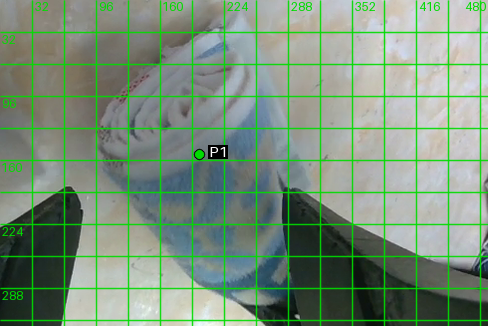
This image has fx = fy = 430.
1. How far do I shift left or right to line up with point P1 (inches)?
right by 0.2 in
